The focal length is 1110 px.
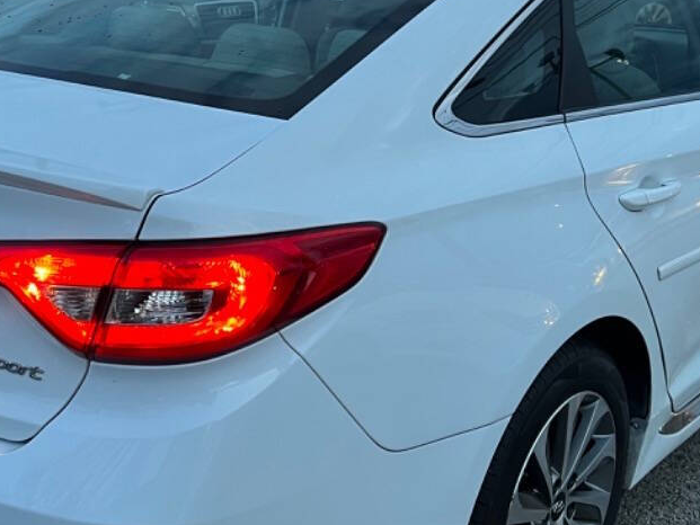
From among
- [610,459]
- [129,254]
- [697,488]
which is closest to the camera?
[129,254]

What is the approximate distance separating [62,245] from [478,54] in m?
0.96

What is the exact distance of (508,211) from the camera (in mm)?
2126

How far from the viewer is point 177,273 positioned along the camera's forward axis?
169cm

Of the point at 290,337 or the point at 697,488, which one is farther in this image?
the point at 697,488

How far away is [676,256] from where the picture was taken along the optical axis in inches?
104

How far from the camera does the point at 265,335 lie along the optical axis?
1729 mm

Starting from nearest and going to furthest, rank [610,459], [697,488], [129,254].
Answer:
[129,254] < [610,459] < [697,488]

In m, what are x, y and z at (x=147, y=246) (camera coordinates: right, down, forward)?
(-0.31, -0.03, 1.69)

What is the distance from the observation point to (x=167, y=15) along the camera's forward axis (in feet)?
8.60

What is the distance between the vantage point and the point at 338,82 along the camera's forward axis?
2.05 m

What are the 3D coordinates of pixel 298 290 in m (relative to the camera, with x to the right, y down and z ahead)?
(-0.08, 0.04, 1.75)

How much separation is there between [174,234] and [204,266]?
7cm

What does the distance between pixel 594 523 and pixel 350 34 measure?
4.13ft

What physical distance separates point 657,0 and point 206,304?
1.80 metres

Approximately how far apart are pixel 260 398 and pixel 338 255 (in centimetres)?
26

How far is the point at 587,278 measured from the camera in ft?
7.49

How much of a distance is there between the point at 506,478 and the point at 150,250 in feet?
2.94

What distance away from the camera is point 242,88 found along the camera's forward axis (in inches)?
84.0

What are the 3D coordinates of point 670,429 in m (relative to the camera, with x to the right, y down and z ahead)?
(0.80, 0.42, 2.85)

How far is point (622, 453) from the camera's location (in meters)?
2.66

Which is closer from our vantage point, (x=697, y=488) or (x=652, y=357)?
(x=652, y=357)

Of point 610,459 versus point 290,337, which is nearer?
point 290,337
